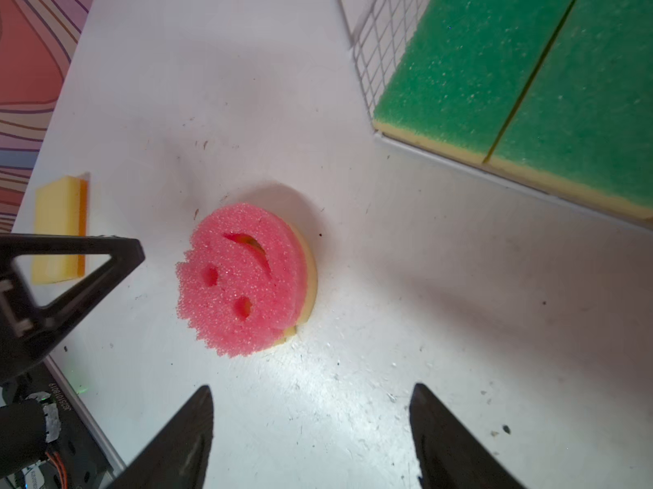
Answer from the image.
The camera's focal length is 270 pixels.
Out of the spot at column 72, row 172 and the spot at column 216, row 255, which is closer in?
The spot at column 216, row 255.
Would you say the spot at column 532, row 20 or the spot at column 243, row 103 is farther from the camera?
The spot at column 243, row 103.
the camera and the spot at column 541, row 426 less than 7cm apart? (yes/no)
No.
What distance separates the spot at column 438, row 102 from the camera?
Approximately 16.1cm.
